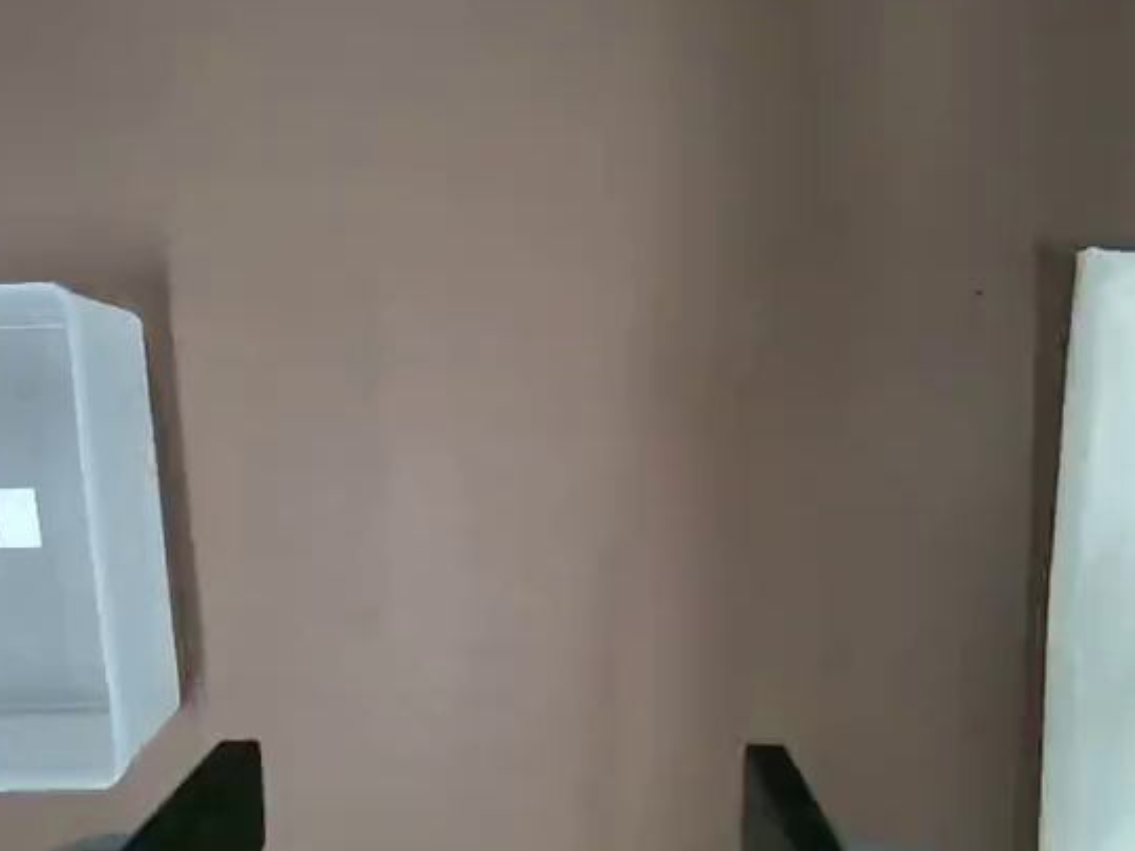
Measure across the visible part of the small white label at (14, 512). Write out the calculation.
Actual span ≈ 4.5 cm
Endpoints: (14, 489), (14, 548)
Span in the image = 548 - 489 = 59 px
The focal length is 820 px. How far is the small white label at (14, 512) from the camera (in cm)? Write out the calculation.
Depth = focal length · actual span / span in the image = 820 · 4.5 / 59 = 62.5 cm
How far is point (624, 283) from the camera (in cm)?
58.1
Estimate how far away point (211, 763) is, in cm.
12.8
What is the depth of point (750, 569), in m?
0.605
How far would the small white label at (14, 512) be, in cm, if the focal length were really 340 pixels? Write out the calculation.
Depth = focal length · actual span / span in the image = 340 · 4.5 / 59 = 25.9 cm
